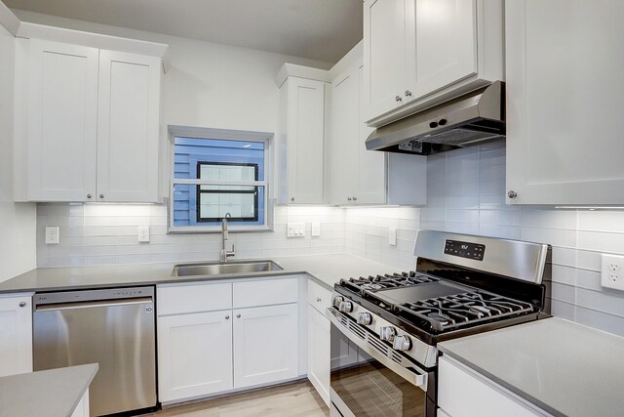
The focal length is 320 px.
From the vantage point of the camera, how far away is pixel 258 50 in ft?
9.12

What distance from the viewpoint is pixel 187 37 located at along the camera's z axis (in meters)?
2.57

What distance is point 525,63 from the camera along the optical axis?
111 cm

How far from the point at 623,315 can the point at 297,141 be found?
2.12 meters

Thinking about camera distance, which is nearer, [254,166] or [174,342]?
[174,342]

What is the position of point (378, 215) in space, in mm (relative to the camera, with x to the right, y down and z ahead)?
(529, 54, 2521)

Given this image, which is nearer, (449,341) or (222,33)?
(449,341)

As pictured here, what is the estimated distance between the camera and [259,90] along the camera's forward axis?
2787mm

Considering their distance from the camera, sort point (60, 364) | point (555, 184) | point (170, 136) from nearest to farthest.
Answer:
1. point (555, 184)
2. point (60, 364)
3. point (170, 136)

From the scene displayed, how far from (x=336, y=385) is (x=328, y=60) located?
2678mm

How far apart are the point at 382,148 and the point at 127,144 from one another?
67.4 inches

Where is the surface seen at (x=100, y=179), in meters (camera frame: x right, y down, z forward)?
(-1.41, -0.20, 2.13)

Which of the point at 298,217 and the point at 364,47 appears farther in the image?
the point at 298,217

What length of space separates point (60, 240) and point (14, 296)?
24.6 inches

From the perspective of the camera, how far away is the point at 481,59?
1196 mm

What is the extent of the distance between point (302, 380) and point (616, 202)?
2.19 metres

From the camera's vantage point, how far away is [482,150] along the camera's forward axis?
1.64m

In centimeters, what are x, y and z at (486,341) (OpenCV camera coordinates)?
(59, 45, 109)

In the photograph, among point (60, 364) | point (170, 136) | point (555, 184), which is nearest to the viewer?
point (555, 184)

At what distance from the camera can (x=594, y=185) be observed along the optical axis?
92cm

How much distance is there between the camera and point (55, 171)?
6.72 ft

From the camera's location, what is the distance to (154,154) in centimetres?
224

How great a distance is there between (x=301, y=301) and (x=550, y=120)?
1809 millimetres
